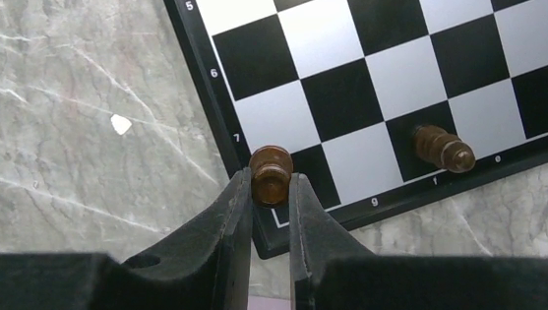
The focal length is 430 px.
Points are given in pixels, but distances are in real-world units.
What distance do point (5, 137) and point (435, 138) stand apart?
0.208m

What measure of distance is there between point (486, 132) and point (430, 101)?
1.25 inches

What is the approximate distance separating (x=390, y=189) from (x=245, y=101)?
81 millimetres

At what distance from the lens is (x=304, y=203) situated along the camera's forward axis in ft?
0.363

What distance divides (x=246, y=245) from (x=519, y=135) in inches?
6.19

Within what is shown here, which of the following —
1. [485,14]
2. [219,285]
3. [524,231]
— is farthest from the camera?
[524,231]

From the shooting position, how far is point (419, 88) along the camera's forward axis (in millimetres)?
196

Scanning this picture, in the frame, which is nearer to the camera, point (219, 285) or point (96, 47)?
point (219, 285)

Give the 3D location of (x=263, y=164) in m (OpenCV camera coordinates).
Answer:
(-0.004, 0.003, 0.150)

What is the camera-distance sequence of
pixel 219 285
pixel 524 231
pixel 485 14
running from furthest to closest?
pixel 524 231
pixel 485 14
pixel 219 285

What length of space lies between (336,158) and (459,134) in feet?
0.197

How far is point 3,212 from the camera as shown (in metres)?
0.225

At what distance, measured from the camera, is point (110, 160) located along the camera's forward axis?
0.220 meters

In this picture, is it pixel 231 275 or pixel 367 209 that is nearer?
pixel 231 275

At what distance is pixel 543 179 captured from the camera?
22.2 cm

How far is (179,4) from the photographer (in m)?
0.189

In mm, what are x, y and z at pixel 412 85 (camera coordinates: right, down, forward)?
(65, -33, 196)

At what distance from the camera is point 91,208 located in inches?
8.85

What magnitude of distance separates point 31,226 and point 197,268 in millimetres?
195

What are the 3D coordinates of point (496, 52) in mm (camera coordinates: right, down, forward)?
(104, -48, 193)

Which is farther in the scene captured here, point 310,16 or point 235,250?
point 310,16

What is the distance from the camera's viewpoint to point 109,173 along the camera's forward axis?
221mm

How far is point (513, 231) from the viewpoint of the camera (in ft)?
0.749
